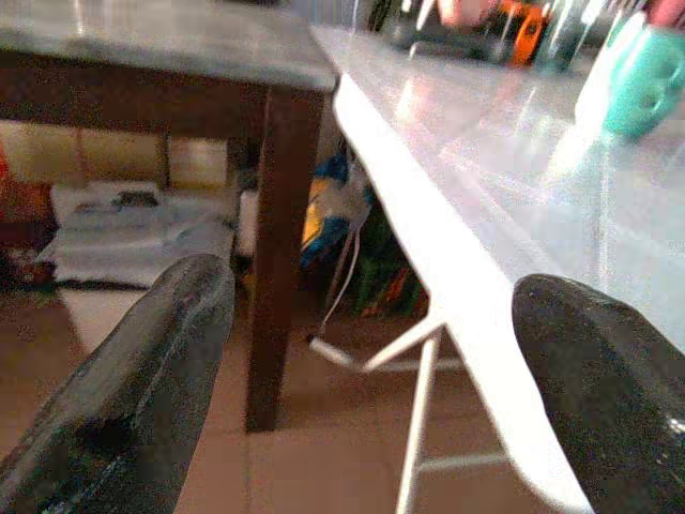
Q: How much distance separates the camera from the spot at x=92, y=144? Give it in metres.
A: Maybe 0.874m.
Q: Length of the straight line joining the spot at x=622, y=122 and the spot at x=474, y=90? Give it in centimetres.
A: The distance is about 16.2cm.
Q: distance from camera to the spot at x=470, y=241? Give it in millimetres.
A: Somewhere near 214mm.
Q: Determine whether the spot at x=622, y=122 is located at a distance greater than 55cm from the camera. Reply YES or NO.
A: NO.
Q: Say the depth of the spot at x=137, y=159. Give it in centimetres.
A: The camera is 91.1cm from the spot at x=137, y=159.
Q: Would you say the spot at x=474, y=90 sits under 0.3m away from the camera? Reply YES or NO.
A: NO.
